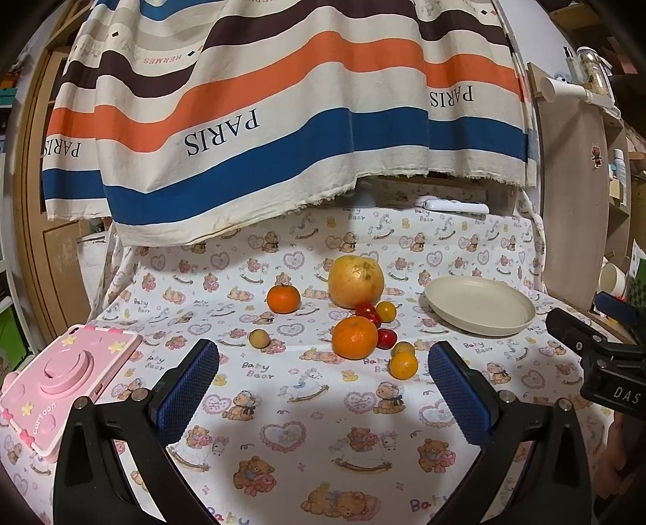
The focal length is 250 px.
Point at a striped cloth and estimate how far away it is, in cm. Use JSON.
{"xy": [198, 119], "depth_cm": 29.3}
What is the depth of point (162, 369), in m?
0.22
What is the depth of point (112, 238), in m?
0.37
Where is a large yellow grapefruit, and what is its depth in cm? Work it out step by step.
Pixel: (355, 279)
Edges: (328, 282), (384, 282)
Size in the image = 384 - 328 = 56 px
Actual size ~ 8.4 cm
Depth = focal length * actual size / size in the image = 250 * 8.4 / 56 = 37.5 cm
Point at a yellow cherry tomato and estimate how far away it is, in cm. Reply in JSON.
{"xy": [386, 310], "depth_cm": 32.8}
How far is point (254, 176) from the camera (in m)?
0.33
